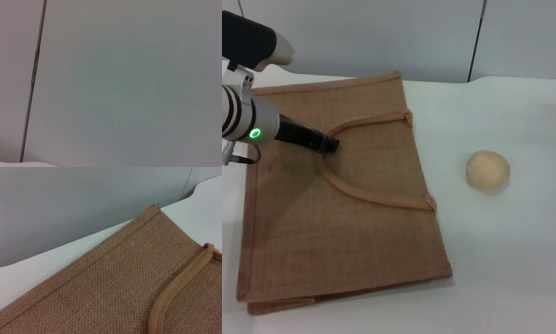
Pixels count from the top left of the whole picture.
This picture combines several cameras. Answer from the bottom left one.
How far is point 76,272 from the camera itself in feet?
0.71

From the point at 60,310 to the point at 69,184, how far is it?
0.472 feet

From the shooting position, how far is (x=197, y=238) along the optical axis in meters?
0.28

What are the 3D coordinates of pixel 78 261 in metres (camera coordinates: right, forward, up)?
(-0.031, 0.220, -0.010)

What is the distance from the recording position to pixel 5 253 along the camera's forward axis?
27.8 centimetres

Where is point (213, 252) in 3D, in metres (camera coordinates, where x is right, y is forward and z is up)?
(0.114, 0.233, -0.002)

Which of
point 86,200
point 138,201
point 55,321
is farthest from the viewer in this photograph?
point 138,201

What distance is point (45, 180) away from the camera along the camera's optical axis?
9.14 inches

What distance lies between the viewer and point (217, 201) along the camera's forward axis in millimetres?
338

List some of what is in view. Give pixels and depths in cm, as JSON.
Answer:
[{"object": "woven bag", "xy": [114, 285], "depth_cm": 21.3}]

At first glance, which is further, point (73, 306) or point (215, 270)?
point (215, 270)

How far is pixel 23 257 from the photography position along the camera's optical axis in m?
0.30

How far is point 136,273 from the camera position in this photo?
222 millimetres

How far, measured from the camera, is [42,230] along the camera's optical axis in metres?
0.28

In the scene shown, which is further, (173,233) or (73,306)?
(173,233)

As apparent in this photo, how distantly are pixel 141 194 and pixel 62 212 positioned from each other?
0.13m

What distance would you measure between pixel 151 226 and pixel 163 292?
8.3 cm

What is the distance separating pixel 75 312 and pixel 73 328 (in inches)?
0.54
